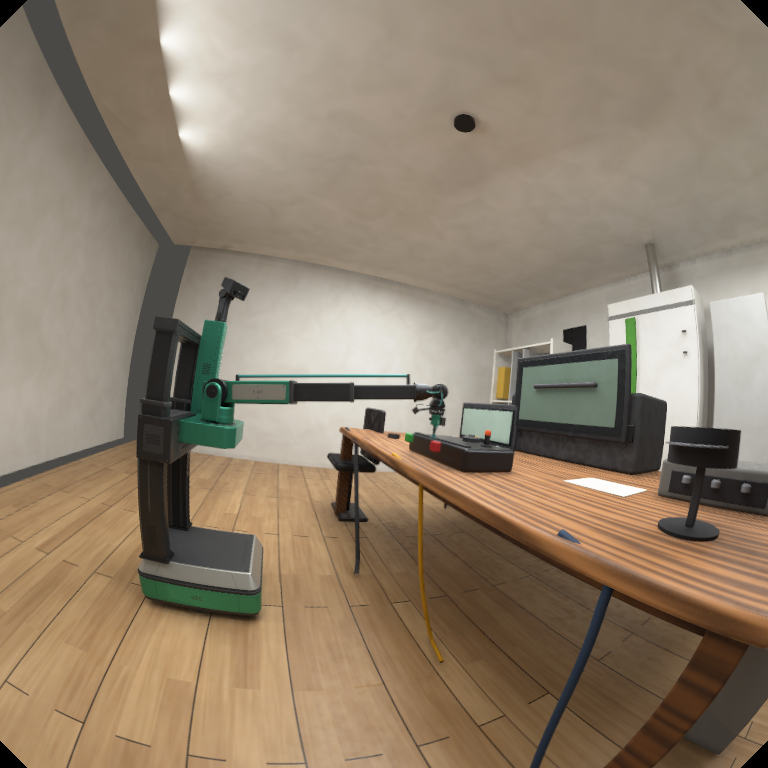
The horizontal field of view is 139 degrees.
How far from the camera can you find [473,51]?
39.55 inches

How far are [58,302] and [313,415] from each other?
3576 mm

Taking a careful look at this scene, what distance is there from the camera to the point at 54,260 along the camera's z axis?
1.548 meters

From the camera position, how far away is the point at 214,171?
223.9cm

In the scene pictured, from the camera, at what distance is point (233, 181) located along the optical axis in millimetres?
2434

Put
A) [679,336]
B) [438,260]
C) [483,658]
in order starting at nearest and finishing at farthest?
[483,658], [679,336], [438,260]

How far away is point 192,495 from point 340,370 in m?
2.751

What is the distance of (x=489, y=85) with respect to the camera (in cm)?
123.8

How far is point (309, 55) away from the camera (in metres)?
1.114

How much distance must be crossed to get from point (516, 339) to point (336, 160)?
431.5cm

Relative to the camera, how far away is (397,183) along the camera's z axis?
2.454 meters

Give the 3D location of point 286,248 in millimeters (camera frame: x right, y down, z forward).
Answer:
(-1357, -1886, 3980)

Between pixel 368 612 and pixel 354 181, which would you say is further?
pixel 354 181

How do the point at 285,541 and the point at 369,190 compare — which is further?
the point at 369,190

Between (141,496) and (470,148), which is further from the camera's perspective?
(470,148)

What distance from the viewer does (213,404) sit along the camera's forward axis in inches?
45.25

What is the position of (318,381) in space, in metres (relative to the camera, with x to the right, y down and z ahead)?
(-0.937, -0.036, 4.456)

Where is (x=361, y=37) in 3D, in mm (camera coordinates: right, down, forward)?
(-126, -1936, 990)

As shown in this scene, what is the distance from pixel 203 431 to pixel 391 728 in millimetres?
1270

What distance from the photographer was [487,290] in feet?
15.292

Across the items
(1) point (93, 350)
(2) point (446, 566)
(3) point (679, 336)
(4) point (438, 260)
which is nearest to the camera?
(2) point (446, 566)

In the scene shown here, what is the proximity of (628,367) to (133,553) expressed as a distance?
9.398 ft

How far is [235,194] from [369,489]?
12.014 feet
